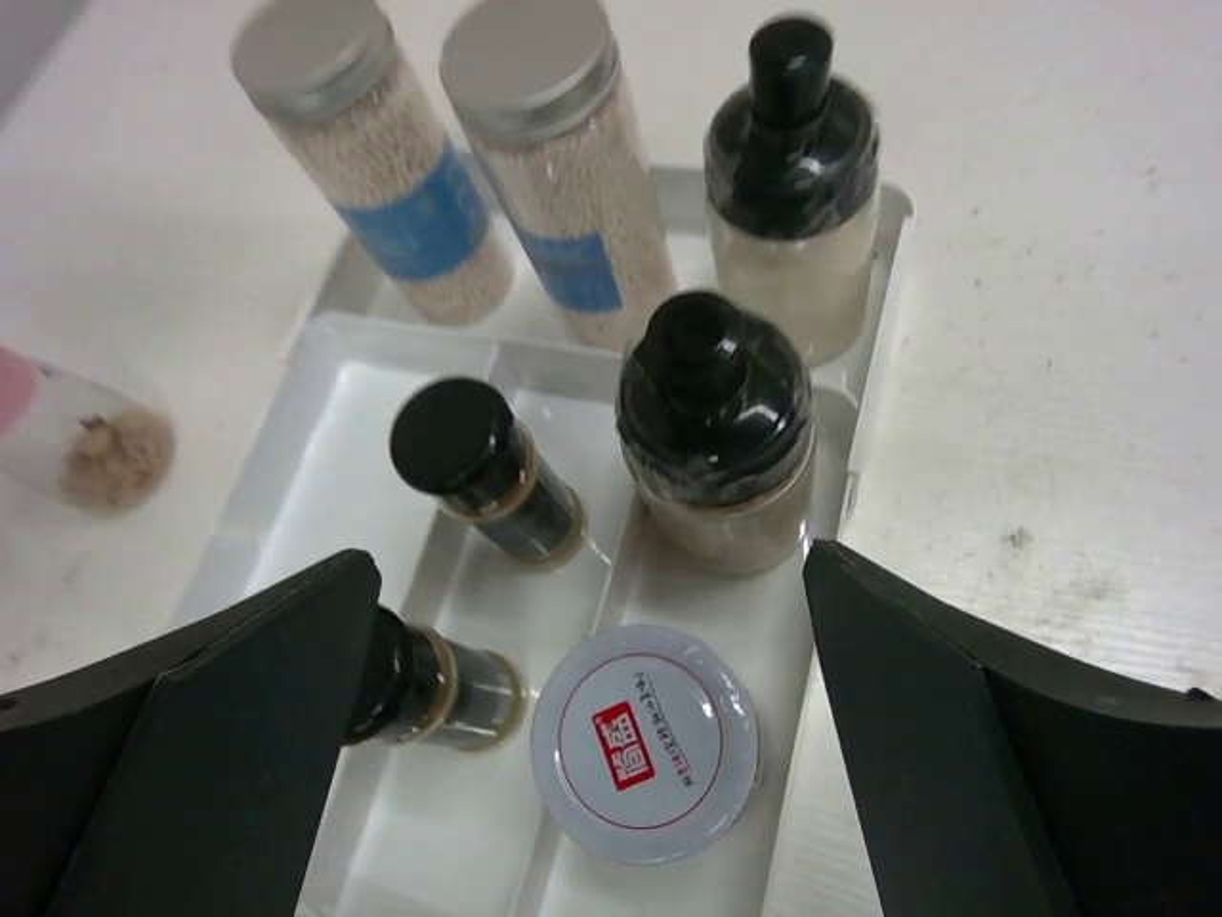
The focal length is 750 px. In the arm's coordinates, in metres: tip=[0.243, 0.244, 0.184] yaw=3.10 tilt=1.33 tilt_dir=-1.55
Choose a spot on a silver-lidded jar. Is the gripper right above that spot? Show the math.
Silver-lidded jar: pixel (531, 77)
Where the gripper would land: (654, 638)
Error right in the picture ≈ -0.022 m
Error up in the picture ≈ 0.161 m
Picture right, in the arm's axes = (cos(yaw), sin(yaw)) = (cos(3.10), sin(3.10)) = (-0.999, 0.042)
Picture up, in the arm's axes = (-sin(yaw), cos(yaw)) = (-0.042, -0.999)
Move = error right × picture right + error up × picture up = -0.022 × (-0.999, 0.042) + 0.161 × (-0.042, -0.999) = (0.015, -0.162) m
New position = tip + move = (0.243, 0.244) + (0.015, -0.162) = (0.258, 0.082) m
Length of the move = √(0.015² + (-0.162)²) = 0.163 m
Lined up (within 0.02 m)? 0.163 ≥ 0.02, so no
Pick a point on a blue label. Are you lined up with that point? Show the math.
Blue label: pixel (417, 237)
Where the gripper would land: (654, 638)
Error right in the picture ≈ -0.104 m
Error up in the picture ≈ 0.185 m
Picture right, in the arm's axes = (cos(yaw), sin(yaw)) = (cos(3.10), sin(3.10)) = (-0.999, 0.042)
Picture up, in the arm's axes = (-sin(yaw), cos(yaw)) = (-0.042, -0.999)
Move = error right × picture right + error up × picture up = -0.104 × (-0.999, 0.042) + 0.185 × (-0.042, -0.999) = (0.096, -0.189) m
New position = tip + move = (0.243, 0.244) + (0.096, -0.189) = (0.339, 0.055) m
Length of the move = √(0.096² + (-0.189)²) = 0.212 m
Lined up (within 0.02 m)? 0.212 ≥ 0.02, so no
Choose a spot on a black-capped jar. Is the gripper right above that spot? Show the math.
Black-capped jar: pixel (461, 447)
Where the gripper would land: (654, 638)
Error right in the picture ≈ -0.058 m
Error up in the picture ≈ 0.061 m
Picture right, in the arm's axes = (cos(yaw), sin(yaw)) = (cos(3.10), sin(3.10)) = (-0.999, 0.042)
Picture up, in the arm's axes = (-sin(yaw), cos(yaw)) = (-0.042, -0.999)
Move = error right × picture right + error up × picture up = -0.058 × (-0.999, 0.042) + 0.061 × (-0.042, -0.999) = (0.055, -0.063) m
New position = tip + move = (0.243, 0.244) + (0.055, -0.063) = (0.298, 0.181) m
Length of the move = √(0.055² + (-0.063)²) = 0.084 m
Lined up (within 0.02 m)? 0.084 ≥ 0.02, so no
